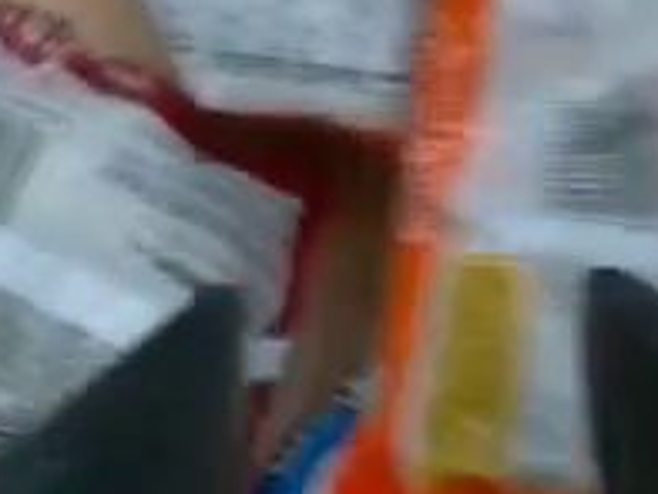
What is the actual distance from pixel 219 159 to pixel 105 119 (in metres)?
0.024

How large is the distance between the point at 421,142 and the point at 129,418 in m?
0.124

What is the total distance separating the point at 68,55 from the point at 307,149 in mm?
52

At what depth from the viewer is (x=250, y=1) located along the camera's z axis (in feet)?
0.681

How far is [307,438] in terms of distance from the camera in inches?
8.13

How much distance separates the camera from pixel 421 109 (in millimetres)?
196

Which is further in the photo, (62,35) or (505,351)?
(62,35)

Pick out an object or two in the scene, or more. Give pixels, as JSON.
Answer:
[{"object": "orange-edged packet", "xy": [575, 129]}]

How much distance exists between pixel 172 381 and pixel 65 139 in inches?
5.02

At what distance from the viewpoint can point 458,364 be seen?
7.16 inches

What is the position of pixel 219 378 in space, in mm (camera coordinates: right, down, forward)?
(-9, 10, 88)

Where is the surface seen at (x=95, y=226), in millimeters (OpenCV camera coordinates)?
(-42, -4, 197)

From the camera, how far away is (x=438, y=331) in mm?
184

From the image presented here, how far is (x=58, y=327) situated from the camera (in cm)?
19.0

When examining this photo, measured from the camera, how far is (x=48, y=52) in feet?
0.700

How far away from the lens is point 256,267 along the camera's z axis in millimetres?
211
